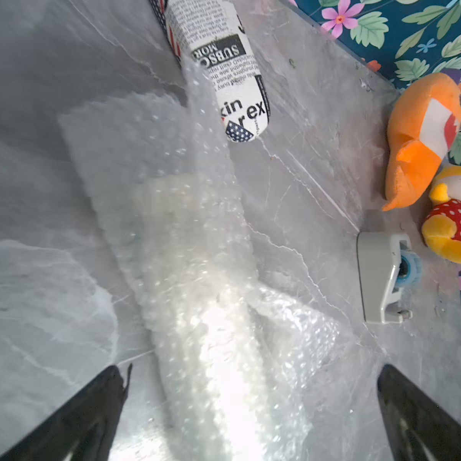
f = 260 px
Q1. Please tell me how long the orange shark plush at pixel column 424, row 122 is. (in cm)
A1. 21.5 centimeters.

